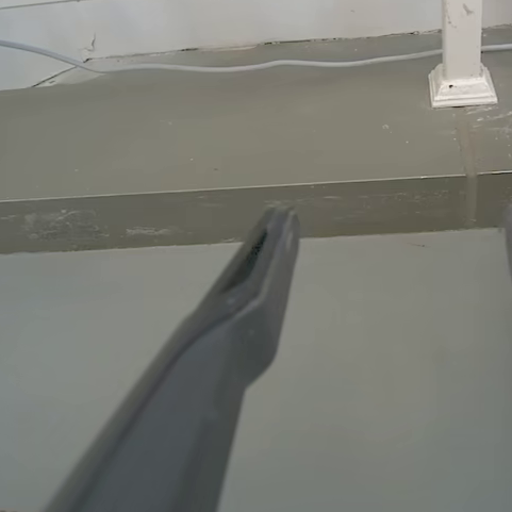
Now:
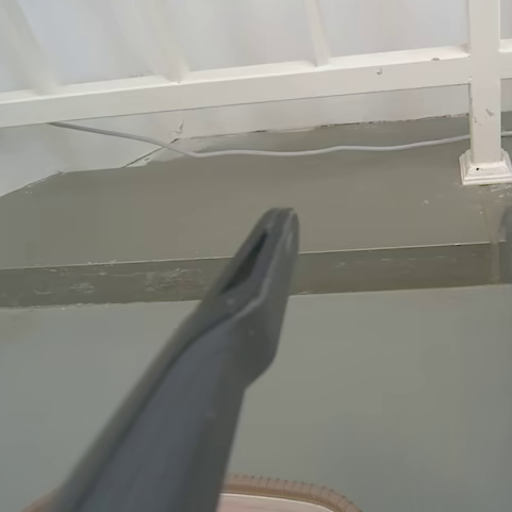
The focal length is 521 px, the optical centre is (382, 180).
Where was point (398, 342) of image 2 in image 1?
[346, 300]
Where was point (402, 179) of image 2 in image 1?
[358, 100]
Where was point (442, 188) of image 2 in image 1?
[407, 111]
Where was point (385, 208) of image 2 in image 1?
[334, 133]
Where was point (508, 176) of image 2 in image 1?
[488, 95]
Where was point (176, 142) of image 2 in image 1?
[86, 60]
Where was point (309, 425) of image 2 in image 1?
hidden
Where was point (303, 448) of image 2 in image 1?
hidden
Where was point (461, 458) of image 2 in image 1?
[423, 455]
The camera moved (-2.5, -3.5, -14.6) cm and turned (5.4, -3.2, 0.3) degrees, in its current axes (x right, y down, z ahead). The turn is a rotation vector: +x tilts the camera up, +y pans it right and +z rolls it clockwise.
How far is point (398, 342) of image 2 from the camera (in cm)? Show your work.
In image 1: (346, 300)
Lens distortion: small
Corrected for the turn = (346, 300) rotated by (-5.4, 3.2, -0.3) degrees = (375, 353)
Disparity in x = 375 - 398 = -23 px
Pixels from centre = 375 - 382 = -7 px
Depth = (focal length * move right - pixels from centre * move ahead) / disparity = (521 * (-2.5) - (-7) * (-14.6)) / (-23) = (-1302.5 - 102.2) / (-23) = -1404.7 / (-23) = 61.1 cm
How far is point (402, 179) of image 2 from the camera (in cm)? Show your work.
In image 1: (358, 100)
Lens distortion: small
Corrected for the turn = (358, 100) rotated by (-5.4, 3.2, -0.3) degrees = (387, 150)
Disparity in y = 150 - 179 = -29 px
Pixels from centre = 150 - 180 = -30 px
Depth = (focal length * move down - pixels from centre * move ahead) / disparity = (521 * (-3.5) - (-30) * (-14.6)) / (-29) = (-1823.5 - 438) / (-29) = -2261.5 / (-29) = 78.0 cm
